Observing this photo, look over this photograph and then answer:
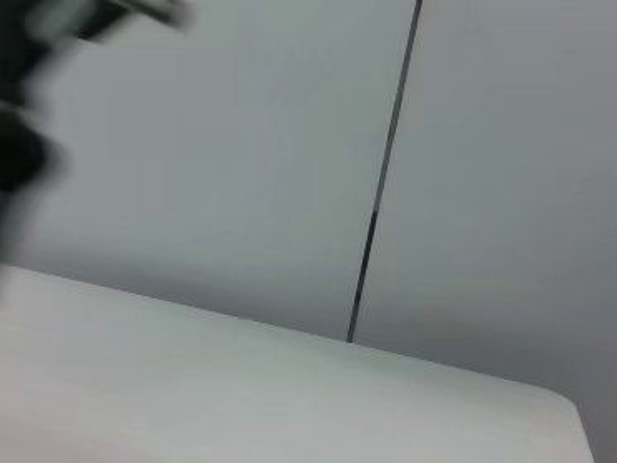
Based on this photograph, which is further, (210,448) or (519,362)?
(519,362)

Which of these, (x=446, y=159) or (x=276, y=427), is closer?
(x=276, y=427)

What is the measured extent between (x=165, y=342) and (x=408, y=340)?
248mm

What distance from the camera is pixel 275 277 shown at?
3.085ft

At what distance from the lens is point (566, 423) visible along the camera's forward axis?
0.812 m

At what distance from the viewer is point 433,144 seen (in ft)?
2.971

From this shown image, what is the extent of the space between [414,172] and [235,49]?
0.636 ft

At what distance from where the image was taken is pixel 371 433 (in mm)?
723

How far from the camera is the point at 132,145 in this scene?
0.918 metres

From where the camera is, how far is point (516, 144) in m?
0.901

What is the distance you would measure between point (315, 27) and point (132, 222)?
0.805 ft

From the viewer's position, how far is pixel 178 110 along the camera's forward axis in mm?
909

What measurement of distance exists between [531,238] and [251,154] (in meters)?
0.258

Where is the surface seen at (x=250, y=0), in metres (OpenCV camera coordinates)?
(-0.051, -0.203, 0.884)

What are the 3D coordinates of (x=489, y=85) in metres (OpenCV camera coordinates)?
(0.156, -0.126, 0.891)

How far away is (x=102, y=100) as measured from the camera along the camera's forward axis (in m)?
0.910

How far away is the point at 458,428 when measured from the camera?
29.92 inches

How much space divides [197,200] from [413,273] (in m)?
0.208

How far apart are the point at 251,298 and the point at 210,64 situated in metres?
0.221

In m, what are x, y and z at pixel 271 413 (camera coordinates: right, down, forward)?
(-0.026, 0.128, 0.719)
